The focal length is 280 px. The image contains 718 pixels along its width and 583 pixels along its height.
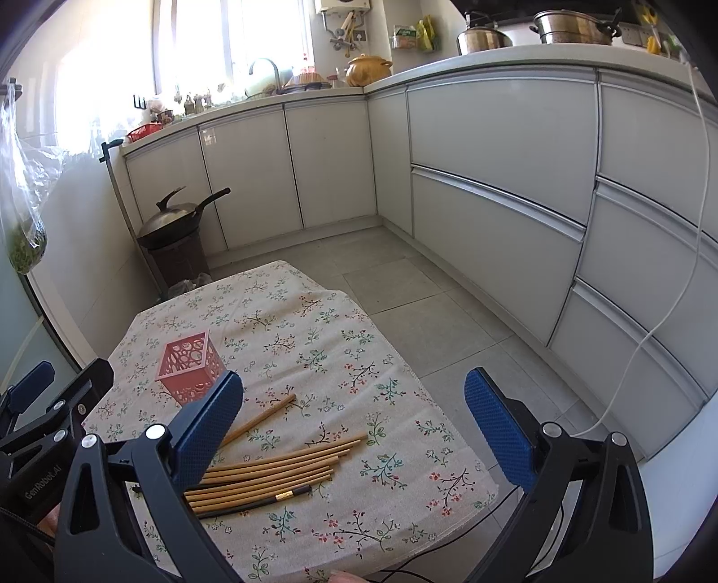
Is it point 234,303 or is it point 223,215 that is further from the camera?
point 223,215

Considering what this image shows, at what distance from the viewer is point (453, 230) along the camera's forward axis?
86.8 cm

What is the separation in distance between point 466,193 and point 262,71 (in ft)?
4.453

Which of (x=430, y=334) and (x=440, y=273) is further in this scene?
(x=440, y=273)

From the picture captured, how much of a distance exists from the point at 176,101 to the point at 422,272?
72.70 inches

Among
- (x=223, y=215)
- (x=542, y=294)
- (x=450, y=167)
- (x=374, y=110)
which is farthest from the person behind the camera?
(x=223, y=215)

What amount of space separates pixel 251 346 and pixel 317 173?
104.8 centimetres

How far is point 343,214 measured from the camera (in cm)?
141.2

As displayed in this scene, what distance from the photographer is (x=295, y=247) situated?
1.421m

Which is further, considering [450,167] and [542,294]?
[450,167]

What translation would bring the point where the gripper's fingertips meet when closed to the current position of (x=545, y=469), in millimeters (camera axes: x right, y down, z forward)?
(49, 9, -81)

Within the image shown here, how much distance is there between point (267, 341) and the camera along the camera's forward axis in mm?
460

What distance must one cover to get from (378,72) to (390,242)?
0.868 metres

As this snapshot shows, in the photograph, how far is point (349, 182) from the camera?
1.322 meters

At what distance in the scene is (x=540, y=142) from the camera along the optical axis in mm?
420

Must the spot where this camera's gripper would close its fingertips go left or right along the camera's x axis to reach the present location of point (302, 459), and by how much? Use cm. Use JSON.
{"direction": "left", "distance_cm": 6.2}

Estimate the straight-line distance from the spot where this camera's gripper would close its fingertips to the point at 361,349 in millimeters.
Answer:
297

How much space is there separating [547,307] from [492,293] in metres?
0.220

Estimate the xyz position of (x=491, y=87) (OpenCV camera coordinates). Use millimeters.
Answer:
(332, -510, 465)

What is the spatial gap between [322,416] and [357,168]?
1252mm

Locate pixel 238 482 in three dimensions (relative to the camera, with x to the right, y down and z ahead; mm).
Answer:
(-138, 222, 253)

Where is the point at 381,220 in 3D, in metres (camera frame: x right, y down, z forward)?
(0.148, -0.428, 1.506)

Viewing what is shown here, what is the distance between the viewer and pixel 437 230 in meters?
0.958

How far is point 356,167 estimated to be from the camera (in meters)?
1.290

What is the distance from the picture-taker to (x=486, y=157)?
23.56 inches

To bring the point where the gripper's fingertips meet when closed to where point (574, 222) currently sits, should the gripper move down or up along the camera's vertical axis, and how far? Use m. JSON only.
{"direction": "up", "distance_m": 0.188}

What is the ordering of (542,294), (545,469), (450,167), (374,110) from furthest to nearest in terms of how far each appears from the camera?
(374,110) → (450,167) → (542,294) → (545,469)
